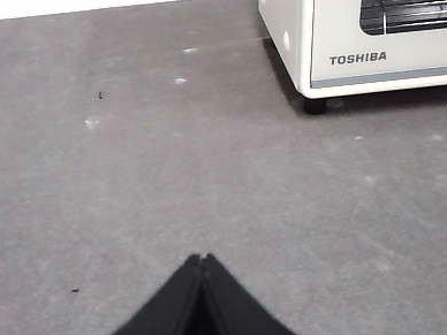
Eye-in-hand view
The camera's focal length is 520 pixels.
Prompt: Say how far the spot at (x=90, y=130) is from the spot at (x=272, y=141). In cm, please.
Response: About 15 cm

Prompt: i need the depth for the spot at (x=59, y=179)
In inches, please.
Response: About 15 in

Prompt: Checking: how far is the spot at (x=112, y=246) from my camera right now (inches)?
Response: About 12 in

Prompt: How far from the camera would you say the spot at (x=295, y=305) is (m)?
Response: About 0.27 m

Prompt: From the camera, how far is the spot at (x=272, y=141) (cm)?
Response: About 40 cm

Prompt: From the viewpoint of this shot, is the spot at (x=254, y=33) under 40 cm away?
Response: No

